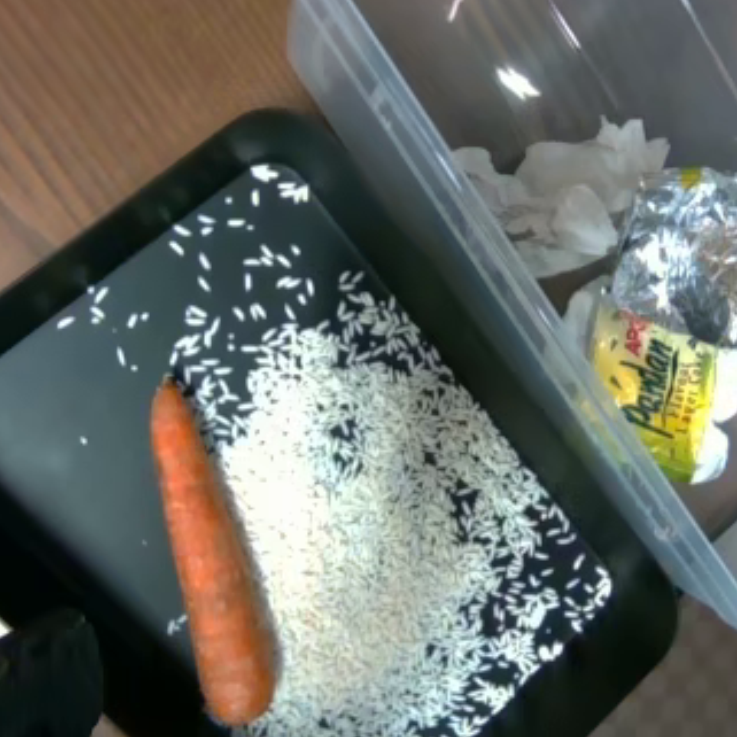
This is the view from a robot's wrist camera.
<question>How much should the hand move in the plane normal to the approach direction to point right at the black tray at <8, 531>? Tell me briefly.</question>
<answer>Shift 16 centimeters left and 10 centimeters down.</answer>
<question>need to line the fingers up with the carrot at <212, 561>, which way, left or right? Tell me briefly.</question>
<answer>Left, that's it.</answer>
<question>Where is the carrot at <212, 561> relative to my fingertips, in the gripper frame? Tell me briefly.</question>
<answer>Shift 8 centimeters left, 11 centimeters down and 14 centimeters forward.</answer>
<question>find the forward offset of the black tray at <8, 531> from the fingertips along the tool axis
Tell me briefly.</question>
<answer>15 centimeters in the pointing direction.</answer>
